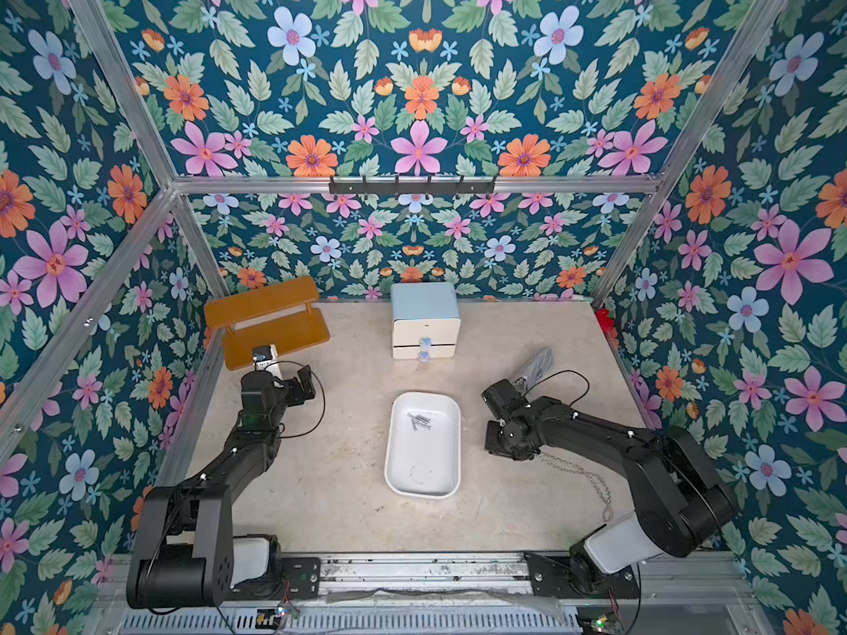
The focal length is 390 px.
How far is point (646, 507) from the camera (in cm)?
47.2
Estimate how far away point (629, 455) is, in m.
0.48
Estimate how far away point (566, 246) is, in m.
1.11
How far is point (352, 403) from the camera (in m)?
1.01
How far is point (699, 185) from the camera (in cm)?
85.8
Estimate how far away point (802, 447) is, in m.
0.66
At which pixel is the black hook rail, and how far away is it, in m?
(364, 187), 0.933 m
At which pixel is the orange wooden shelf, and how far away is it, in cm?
(309, 328), 116.1 cm
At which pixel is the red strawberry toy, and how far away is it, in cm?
(606, 322), 118.2 cm
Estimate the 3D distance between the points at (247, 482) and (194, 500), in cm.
12.4
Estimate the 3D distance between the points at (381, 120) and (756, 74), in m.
0.72
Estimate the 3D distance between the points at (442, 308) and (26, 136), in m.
0.83
